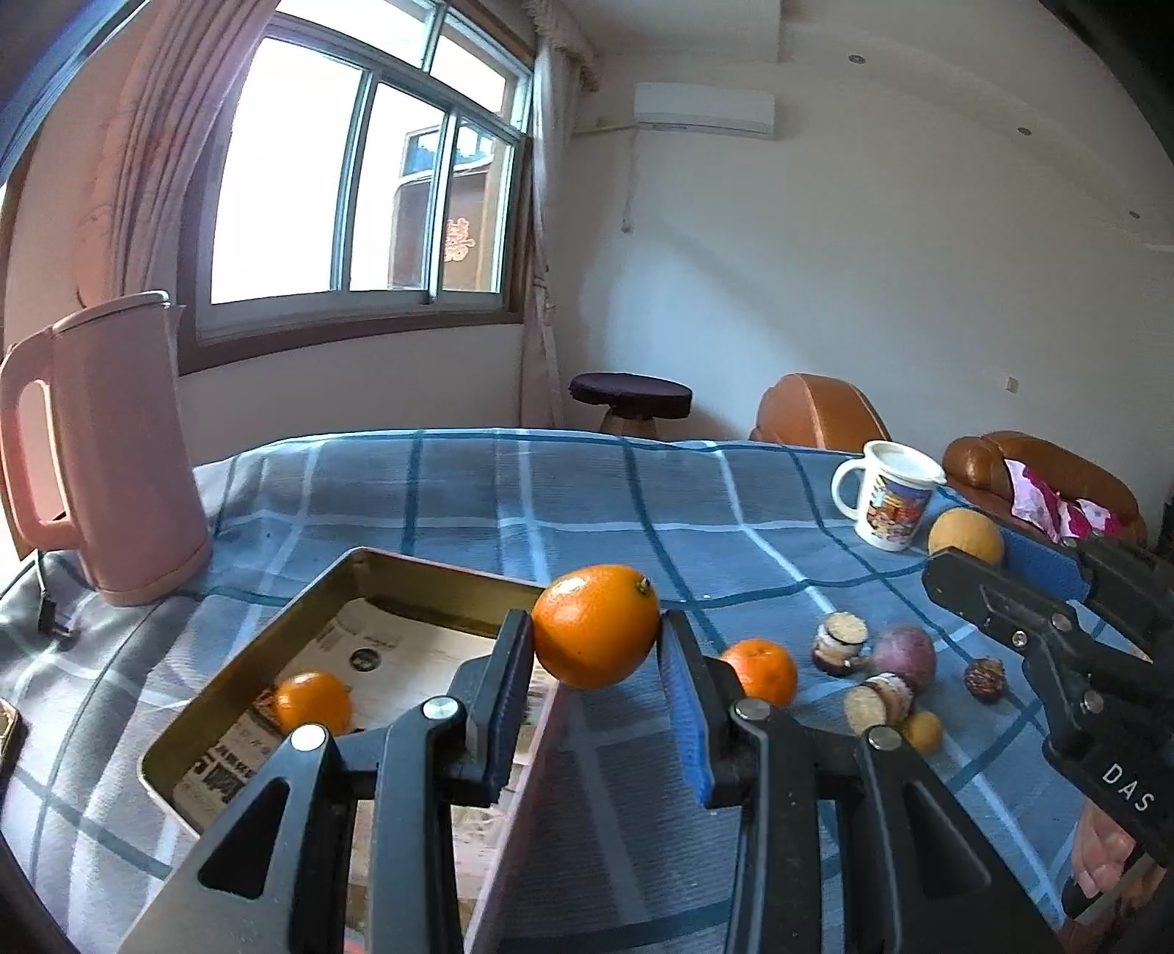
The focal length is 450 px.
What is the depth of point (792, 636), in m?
0.29
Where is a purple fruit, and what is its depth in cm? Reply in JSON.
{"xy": [903, 652], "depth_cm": 21.1}
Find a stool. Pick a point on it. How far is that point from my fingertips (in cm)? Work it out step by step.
Where the fingertips would meet: at (590, 623), depth ≈ 13.1 cm
Stool: at (632, 393), depth ≈ 208.2 cm
Ahead = object depth − fingertip depth = 208.2 − 13.1 = 195.1 cm
Right of the fingertips ≈ 19.2 cm
Down from the fingertips ≈ -56.3 cm
Total distance = √(ahead² + right² + down²) = √(195.1² + 19.2² + (-56.3)²) = 204.0 cm
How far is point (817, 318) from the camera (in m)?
2.13
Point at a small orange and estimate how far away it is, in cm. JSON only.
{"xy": [312, 701], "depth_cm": 16.2}
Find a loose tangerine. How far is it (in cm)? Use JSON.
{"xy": [764, 668], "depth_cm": 21.3}
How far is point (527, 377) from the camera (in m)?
2.48
